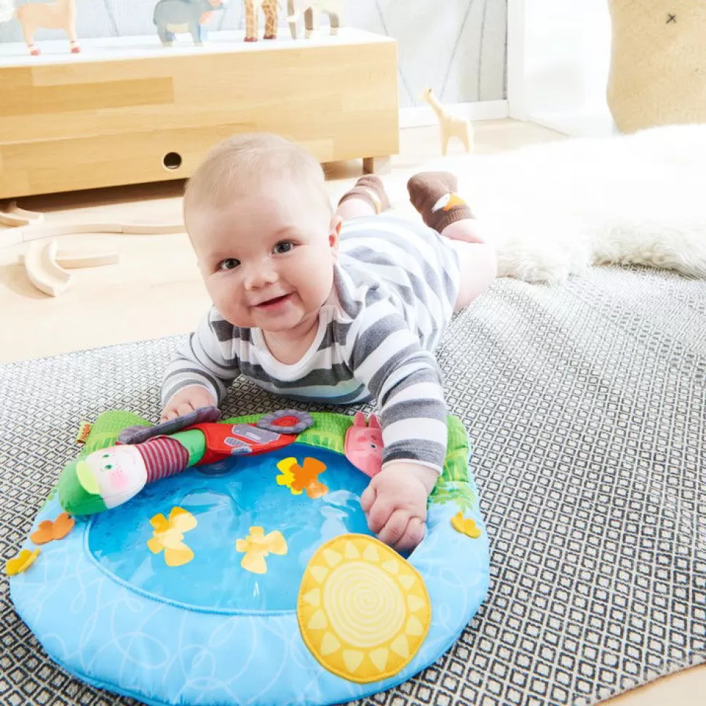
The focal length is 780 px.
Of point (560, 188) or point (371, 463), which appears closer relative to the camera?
point (371, 463)

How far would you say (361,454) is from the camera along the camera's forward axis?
2.77ft

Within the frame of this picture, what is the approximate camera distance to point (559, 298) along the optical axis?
1306 millimetres

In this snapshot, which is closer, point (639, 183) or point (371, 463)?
point (371, 463)

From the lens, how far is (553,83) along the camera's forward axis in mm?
2762

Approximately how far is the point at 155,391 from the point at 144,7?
5.50ft

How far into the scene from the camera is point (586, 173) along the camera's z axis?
1712 millimetres

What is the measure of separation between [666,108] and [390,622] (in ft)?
7.08

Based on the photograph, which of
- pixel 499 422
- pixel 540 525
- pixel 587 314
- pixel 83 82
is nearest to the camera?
pixel 540 525

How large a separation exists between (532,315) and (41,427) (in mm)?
750

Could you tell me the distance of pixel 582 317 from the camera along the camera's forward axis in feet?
4.04

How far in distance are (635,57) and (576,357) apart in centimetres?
161

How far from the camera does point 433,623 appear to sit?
0.65 meters

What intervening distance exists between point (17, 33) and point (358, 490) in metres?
2.00

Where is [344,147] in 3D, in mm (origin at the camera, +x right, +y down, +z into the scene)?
(-23, -572, 2158)

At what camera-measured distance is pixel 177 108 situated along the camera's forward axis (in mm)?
1984

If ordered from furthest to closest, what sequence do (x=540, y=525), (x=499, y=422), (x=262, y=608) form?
(x=499, y=422)
(x=540, y=525)
(x=262, y=608)

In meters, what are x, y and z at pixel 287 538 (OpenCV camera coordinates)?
(-0.06, 0.18, 0.74)

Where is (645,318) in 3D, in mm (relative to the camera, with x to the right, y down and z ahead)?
(455, -54, 1207)

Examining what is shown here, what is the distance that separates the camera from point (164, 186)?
7.23 ft

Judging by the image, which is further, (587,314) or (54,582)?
(587,314)

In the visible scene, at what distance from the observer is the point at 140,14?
231 centimetres

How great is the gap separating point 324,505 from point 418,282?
0.40 m
